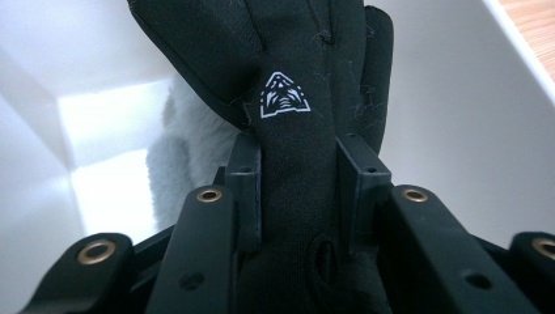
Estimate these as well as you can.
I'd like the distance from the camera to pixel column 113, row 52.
The distance from the camera to pixel column 113, row 52 is 21.7 cm.
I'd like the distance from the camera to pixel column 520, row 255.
The distance from the camera to pixel column 520, row 255 is 6.3 cm.
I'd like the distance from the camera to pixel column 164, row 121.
The distance from the camera to pixel column 164, row 121 is 22.3 cm.
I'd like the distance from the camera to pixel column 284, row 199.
The distance from the camera to pixel column 284, row 199 is 9.0 cm.
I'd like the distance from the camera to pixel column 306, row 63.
The distance from the camera to pixel column 306, row 63 is 10.2 cm.
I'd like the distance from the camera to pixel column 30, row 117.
The distance from the camera to pixel column 30, row 117 is 19.0 cm.
